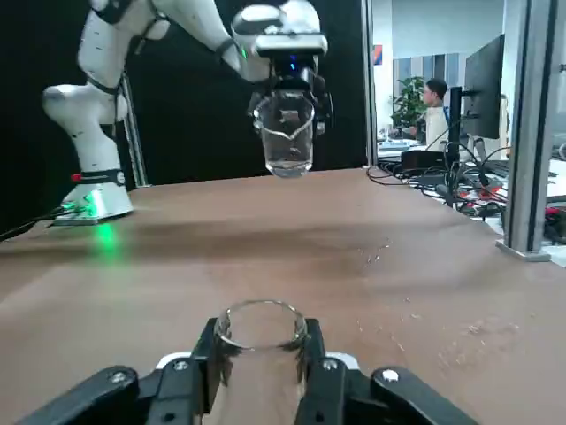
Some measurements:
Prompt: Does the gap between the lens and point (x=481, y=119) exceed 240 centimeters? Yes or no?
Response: No

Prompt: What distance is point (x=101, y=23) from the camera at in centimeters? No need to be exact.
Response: 81

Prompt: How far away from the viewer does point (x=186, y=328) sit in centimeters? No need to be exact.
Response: 42

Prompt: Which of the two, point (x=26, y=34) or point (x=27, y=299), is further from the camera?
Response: point (x=26, y=34)

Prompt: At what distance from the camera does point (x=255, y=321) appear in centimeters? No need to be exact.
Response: 15

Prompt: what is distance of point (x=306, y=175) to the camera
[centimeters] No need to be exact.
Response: 164

